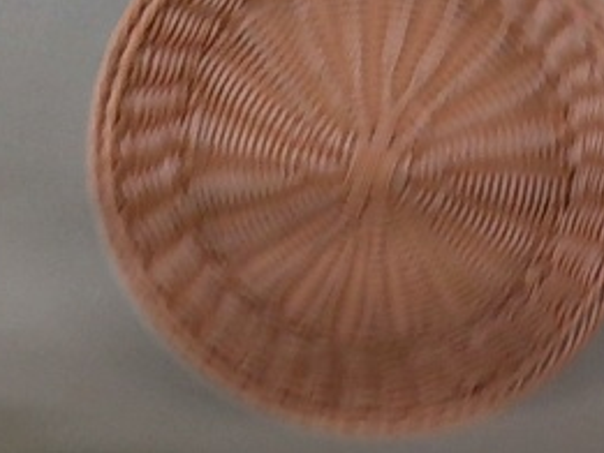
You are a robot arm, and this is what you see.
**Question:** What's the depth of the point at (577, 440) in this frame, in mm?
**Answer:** Maybe 544 millimetres.

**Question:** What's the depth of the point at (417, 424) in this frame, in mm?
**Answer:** Maybe 501 millimetres.

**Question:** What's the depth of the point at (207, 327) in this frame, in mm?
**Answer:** Maybe 523 millimetres.

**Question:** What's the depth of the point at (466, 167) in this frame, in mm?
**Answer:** Maybe 503 millimetres.

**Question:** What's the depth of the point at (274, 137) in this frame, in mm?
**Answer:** Maybe 519 millimetres.

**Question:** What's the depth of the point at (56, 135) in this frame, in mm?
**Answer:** Maybe 550 millimetres.

